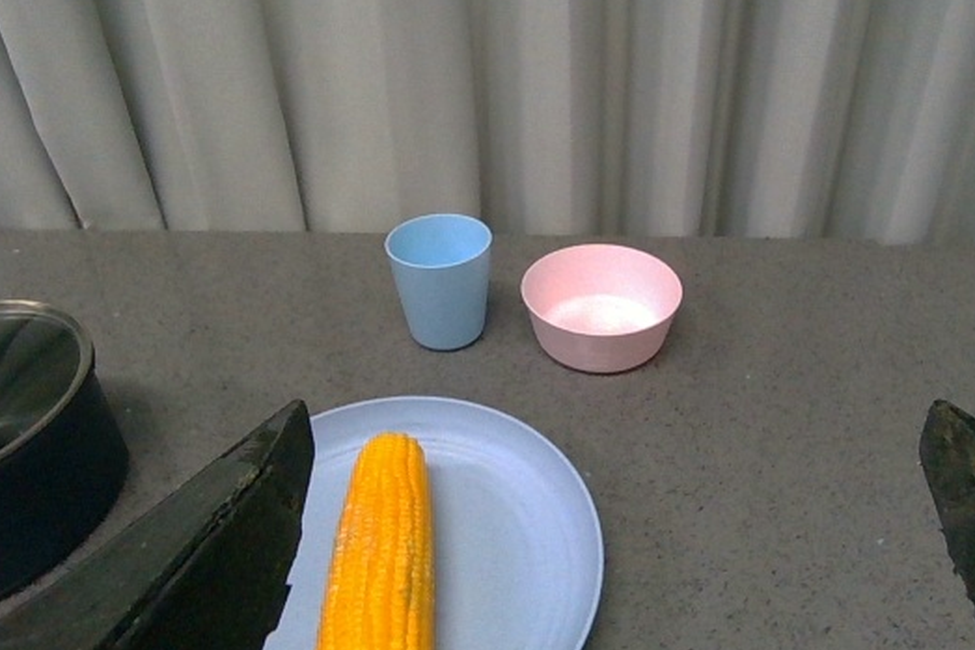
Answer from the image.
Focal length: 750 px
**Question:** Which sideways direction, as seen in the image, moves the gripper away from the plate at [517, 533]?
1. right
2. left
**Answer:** 1

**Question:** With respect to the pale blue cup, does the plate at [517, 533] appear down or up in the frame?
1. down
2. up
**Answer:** 1

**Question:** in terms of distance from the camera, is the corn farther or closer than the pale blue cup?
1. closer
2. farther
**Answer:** 1

